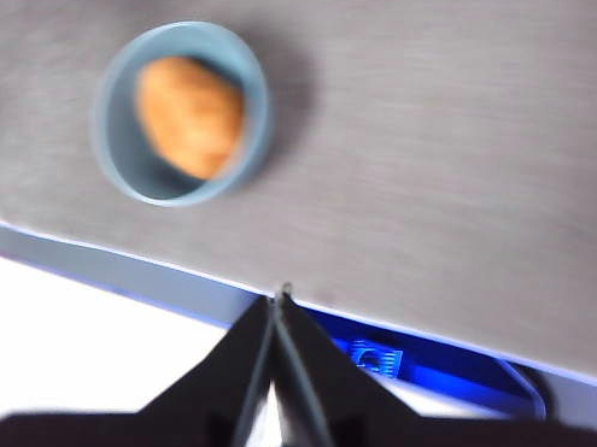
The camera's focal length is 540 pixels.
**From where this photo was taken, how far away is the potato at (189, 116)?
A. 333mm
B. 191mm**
A.

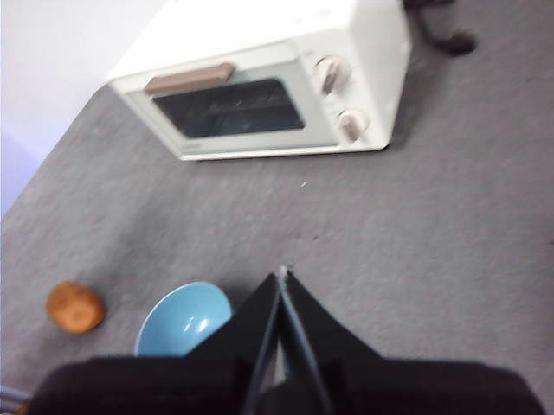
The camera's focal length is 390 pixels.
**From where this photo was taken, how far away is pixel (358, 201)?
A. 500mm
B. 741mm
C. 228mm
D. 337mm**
A.

